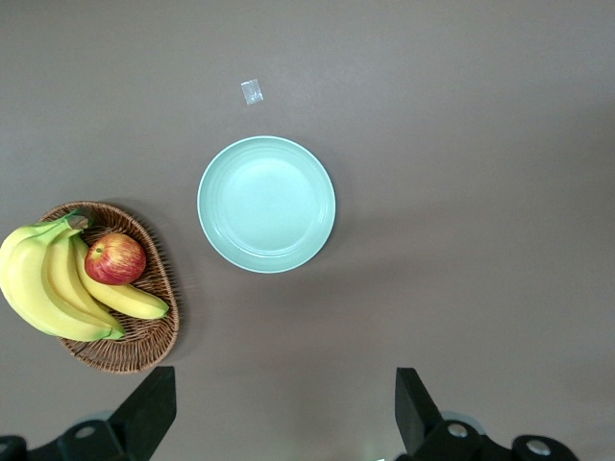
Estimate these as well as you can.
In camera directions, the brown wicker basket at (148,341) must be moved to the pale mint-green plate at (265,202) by 19.8 cm right, 22.2 cm up and 5.3 cm back.
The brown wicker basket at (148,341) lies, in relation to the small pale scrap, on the left side of it in the image.
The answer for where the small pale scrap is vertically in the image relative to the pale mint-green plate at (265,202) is up.
